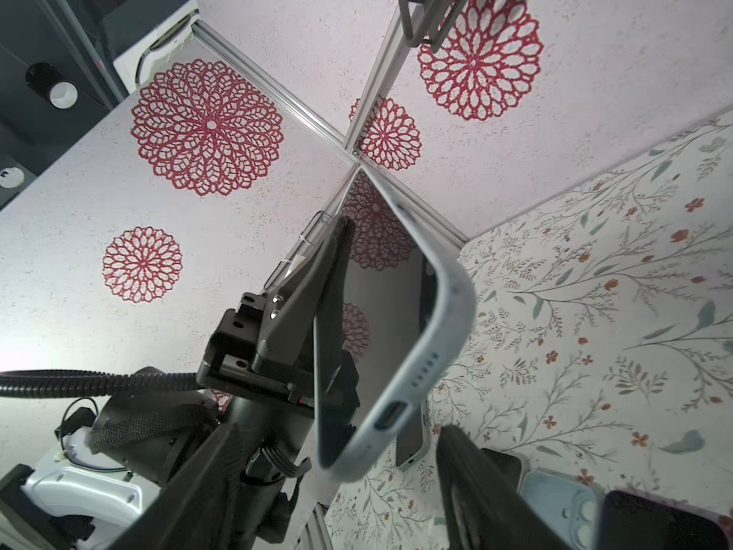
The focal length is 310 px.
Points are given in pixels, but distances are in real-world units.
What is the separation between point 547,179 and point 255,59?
78.8 cm

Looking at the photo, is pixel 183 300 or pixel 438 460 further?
pixel 183 300

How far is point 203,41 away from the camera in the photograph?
81.7 centimetres

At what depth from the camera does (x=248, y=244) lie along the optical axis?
757 millimetres

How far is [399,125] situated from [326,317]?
688 mm

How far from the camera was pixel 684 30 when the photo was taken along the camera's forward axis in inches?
15.99

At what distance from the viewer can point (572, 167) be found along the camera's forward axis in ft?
1.991

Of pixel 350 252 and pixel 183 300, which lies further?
pixel 183 300

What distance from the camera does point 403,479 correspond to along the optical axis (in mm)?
502

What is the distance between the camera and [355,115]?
0.743 m

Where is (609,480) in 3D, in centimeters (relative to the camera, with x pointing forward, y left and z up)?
(28.0, -20.1, -16.0)

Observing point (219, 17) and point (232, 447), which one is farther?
point (219, 17)

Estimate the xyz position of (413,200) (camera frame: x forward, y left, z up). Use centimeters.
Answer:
(89.9, -13.1, 20.4)

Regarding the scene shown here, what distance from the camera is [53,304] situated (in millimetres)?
604

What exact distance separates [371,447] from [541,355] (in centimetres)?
40.6

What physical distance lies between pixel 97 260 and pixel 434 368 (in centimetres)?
84.8

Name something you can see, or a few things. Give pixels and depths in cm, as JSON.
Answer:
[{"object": "light blue phone case", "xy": [440, 328], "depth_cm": 7.0}]

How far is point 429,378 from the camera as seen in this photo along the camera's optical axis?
75mm
